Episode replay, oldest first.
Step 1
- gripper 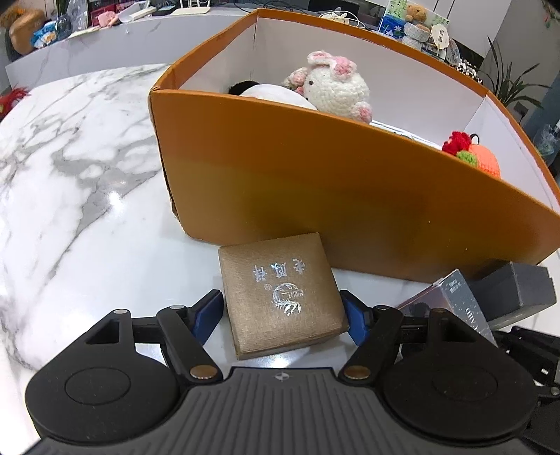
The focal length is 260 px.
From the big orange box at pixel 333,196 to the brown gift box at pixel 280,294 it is 5.2 cm.
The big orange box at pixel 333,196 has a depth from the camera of 12.0 cm.
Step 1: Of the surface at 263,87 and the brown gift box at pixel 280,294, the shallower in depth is the brown gift box at pixel 280,294.
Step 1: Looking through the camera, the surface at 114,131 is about 23.3 cm away.
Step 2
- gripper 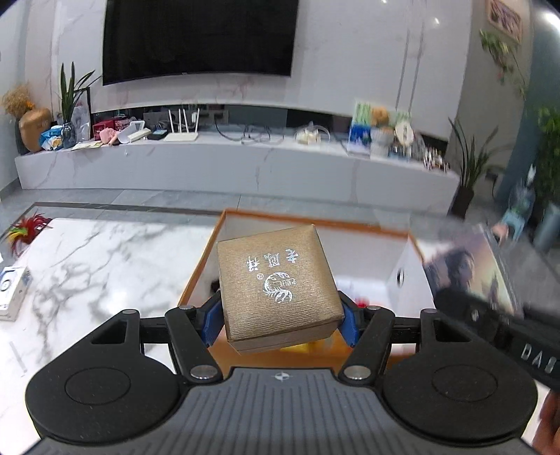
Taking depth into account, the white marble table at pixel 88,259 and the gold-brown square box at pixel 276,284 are 47.6 cm apart.
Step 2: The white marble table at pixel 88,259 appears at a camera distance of 40.9 cm.
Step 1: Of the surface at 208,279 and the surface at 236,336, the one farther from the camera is the surface at 208,279.
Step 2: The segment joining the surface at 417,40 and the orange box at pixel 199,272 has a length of 178.7 cm.
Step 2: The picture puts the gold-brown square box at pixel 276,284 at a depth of 11.9 cm.
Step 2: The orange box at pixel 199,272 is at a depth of 28.3 cm.
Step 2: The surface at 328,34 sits 116.2 cm from the camera.
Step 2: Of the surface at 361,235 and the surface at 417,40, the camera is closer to the surface at 361,235.
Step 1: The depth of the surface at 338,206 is 12.5 cm.
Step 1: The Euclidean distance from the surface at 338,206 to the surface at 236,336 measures 7.8 cm.
